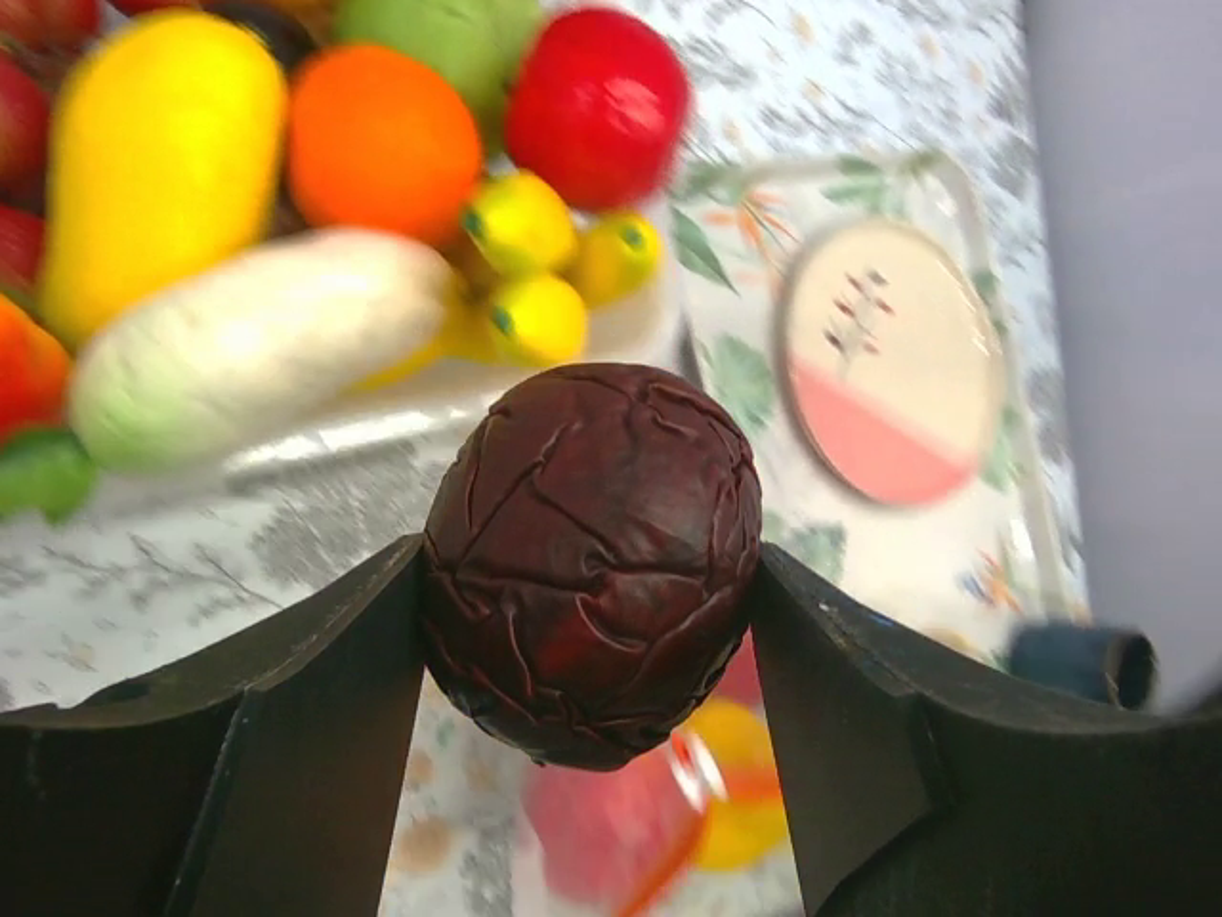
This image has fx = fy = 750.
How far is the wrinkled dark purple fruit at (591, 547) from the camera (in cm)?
12.9
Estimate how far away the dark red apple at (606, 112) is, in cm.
28.3
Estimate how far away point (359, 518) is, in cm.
37.9
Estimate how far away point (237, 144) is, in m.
0.243
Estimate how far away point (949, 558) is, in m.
0.565
